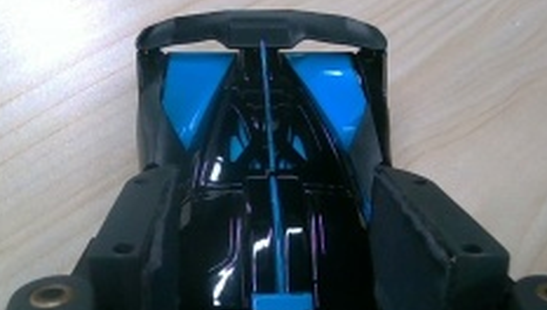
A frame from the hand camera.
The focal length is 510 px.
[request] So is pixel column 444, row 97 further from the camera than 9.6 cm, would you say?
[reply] Yes
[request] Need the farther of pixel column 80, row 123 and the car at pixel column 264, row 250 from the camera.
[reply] Pixel column 80, row 123
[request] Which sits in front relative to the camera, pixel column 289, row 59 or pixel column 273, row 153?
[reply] Pixel column 273, row 153
